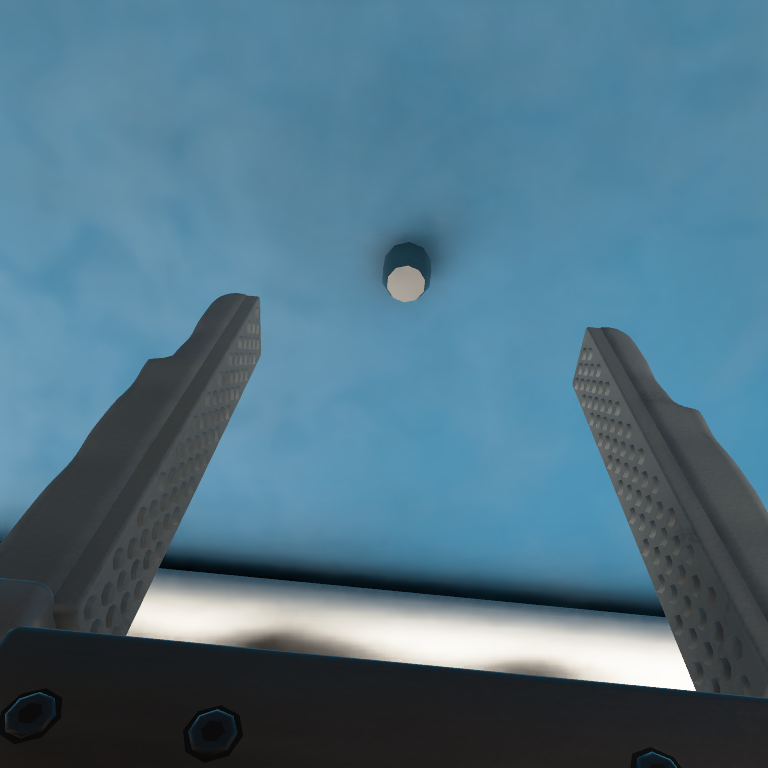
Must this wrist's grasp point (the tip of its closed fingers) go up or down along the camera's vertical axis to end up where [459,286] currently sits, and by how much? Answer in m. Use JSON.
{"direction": "up", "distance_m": 0.022}

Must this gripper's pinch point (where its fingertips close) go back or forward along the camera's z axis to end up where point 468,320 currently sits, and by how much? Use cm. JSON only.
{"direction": "forward", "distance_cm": 6.0}

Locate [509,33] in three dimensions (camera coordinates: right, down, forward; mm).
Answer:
(35, -99, 185)

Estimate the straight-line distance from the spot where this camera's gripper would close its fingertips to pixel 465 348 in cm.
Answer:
6.9

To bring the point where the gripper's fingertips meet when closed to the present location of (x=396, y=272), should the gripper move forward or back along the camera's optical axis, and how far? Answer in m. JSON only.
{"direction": "forward", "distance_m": 0.034}

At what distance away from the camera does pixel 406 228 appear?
214 millimetres

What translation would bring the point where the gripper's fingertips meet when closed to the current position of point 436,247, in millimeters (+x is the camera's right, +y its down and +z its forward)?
(8, -34, 48)

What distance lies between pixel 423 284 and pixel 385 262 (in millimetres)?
16

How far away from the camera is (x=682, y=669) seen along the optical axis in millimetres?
266

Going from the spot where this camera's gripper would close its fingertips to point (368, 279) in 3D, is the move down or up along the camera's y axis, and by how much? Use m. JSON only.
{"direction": "up", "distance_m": 0.024}

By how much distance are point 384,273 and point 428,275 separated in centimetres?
1.4

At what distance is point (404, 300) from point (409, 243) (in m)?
0.02

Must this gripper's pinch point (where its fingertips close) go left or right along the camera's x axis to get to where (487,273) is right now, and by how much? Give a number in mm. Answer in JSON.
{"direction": "right", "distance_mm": 26}

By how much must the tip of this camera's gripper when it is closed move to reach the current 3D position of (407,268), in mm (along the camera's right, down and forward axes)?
(-2, -24, 34)

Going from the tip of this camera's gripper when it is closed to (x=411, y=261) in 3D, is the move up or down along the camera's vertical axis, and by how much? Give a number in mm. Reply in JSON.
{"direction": "up", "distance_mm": 27}

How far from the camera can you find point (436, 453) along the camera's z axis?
10.07 inches

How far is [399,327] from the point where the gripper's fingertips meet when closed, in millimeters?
64

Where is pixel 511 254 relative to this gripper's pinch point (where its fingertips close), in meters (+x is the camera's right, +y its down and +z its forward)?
(0.033, -0.032, 0.048)

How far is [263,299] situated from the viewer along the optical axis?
0.23 m

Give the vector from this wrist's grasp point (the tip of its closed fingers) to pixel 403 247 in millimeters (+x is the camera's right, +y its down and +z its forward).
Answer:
(-3, -33, 44)
